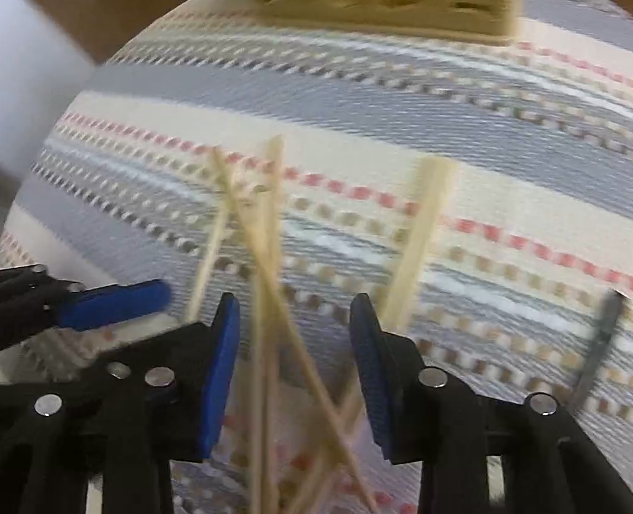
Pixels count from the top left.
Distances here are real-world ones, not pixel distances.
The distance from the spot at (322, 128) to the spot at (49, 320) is 173 mm.
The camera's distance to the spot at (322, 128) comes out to 195 mm.
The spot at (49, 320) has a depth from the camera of 147 mm.
